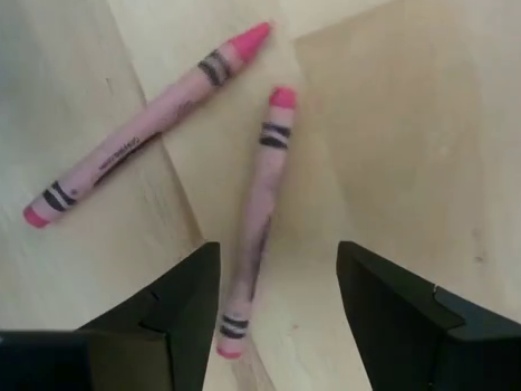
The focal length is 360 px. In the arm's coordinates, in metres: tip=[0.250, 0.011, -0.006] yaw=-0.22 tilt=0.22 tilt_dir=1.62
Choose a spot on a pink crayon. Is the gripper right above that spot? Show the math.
Pink crayon: pixel (227, 60)
Spot straight below the gripper: (284, 250)
Offset right in the picture ~ -0.017 m
Offset up in the picture ~ 0.056 m
Picture right, in the arm's axes = (cos(yaw), sin(yaw)) = (cos(-0.22), sin(-0.22)) = (0.976, -0.218)
Picture up, in the arm's axes = (-sin(yaw), cos(yaw)) = (0.218, 0.976)
Move = offset right * picture right + offset up * picture up = -0.017 * (0.976, -0.218) + 0.056 * (0.218, 0.976) = (-0.004, 0.058) m
Target = tip + move = (0.250, 0.011) + (-0.004, 0.058) = (0.246, 0.069) m
Distance to move = sqrt((-0.004)**2 + 0.058**2) = 0.058 m
Lined up (within 0.02 m)? 0.058 >= 0.02, so no
